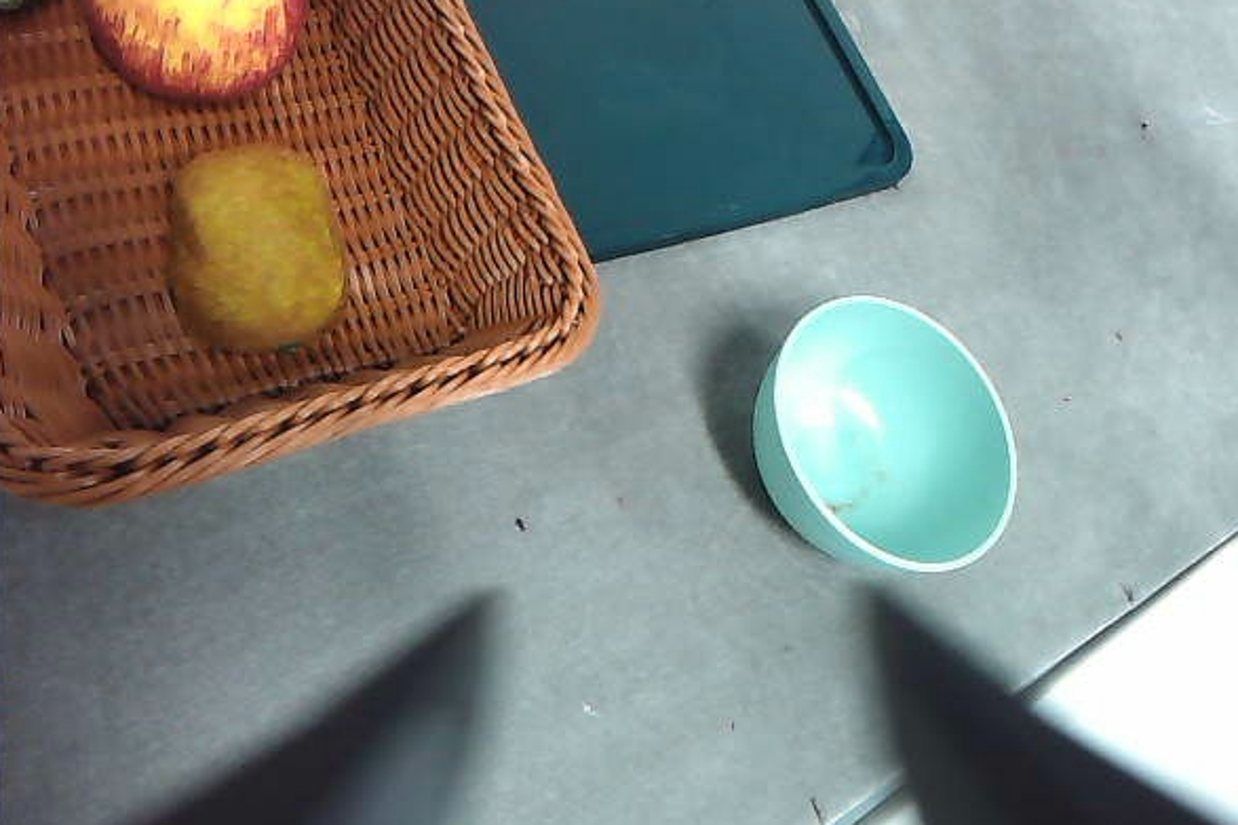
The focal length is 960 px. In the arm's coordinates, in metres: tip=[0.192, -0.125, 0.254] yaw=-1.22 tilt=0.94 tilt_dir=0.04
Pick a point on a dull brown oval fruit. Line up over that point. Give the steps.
Dull brown oval fruit: at (256, 252)
Where the gripper would land: (407, 810)
Offset right in the picture ≈ -0.078 m
Offset up in the picture ≈ 0.151 m
Picture right, in the arm's axes = (cos(yaw), sin(yaw)) = (cos(-1.22), sin(-1.22)) = (0.344, -0.939)
Picture up, in the arm's axes = (-sin(yaw), cos(yaw)) = (0.939, 0.344)
Move = offset right × picture right + offset up × picture up = -0.078 × (0.344, -0.939) + 0.151 × (0.939, 0.344) = (0.115, 0.125) m
Goal = tip + move = (0.192, -0.125) + (0.115, 0.125) = (0.307, 0.000) m
Length of the move = √(0.115² + 0.125²) = 0.170 m
Lined up to begin with (within 0.02 m)? 0.170 ≥ 0.02, so no
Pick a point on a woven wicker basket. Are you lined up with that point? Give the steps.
Woven wicker basket: at (469, 209)
Where the gripper would land: (407, 810)
Offset right in the picture ≈ -0.012 m, ignoring height (the point only appears right of the landing spot because of the viewpoint)
Offset up in the picture ≈ 0.206 m
Picture right, in the arm's axes = (cos(yaw), sin(yaw)) = (cos(-1.22), sin(-1.22)) = (0.344, -0.939)
Picture up, in the arm's axes = (-sin(yaw), cos(yaw)) = (0.939, 0.344)
Move = offset right × picture right + offset up × picture up = -0.012 × (0.344, -0.939) + 0.206 × (0.939, 0.344) = (0.189, 0.082) m
Goal = tip + move = (0.192, -0.125) + (0.189, 0.082) = (0.381, -0.043) m
Length of the move = √(0.189² + 0.082²) = 0.206 m
Lined up (within 0.02 m)? 0.206 ≥ 0.02, so no
